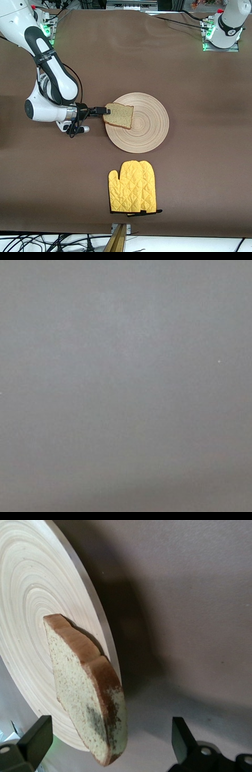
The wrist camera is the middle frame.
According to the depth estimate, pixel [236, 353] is 563 millimeters from the camera.
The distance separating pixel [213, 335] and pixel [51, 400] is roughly 219 millimeters.
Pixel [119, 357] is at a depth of 562 millimeters.
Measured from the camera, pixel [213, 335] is 563 millimeters away.
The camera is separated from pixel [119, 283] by 564 millimeters.
